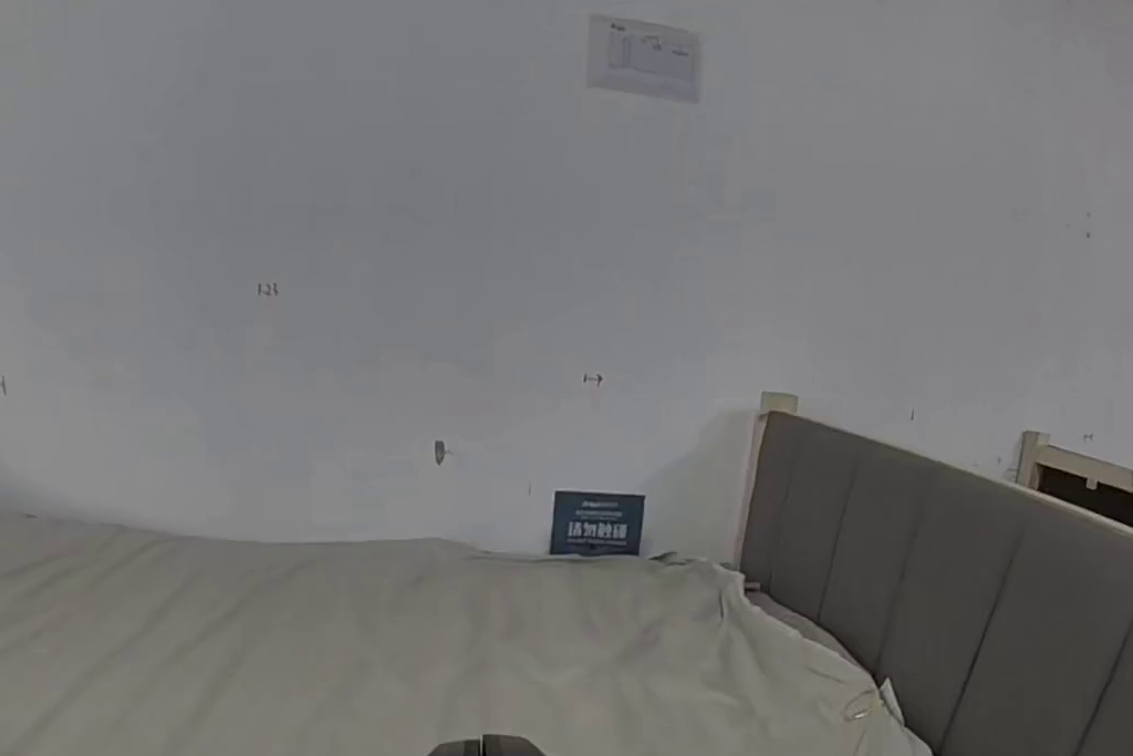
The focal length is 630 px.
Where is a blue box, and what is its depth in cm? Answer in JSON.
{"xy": [593, 525], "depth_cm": 121.1}
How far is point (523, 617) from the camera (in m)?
0.879
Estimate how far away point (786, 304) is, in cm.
113.4
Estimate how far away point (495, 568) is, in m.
1.066
